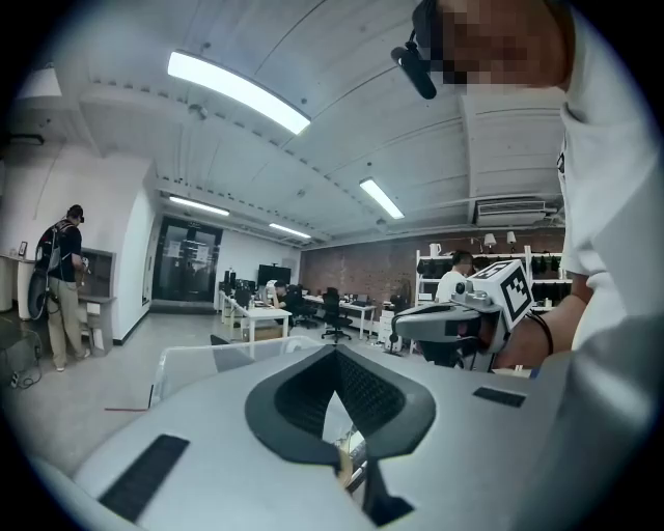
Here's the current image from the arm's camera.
Q1. The spot at pixel (x=314, y=318) is how far from the camera? Tell me briefly.
A1. 5.03 m from the camera.

Q2. Depth reading at the spot at pixel (x=358, y=298)? Tell me briefly.
A2. 3.97 m, roughly.

Q3. Which object lies further away from the lens, the spot at pixel (x=378, y=197) or the spot at pixel (x=219, y=251)? Tell me briefly.
A3. The spot at pixel (x=219, y=251) is farther.

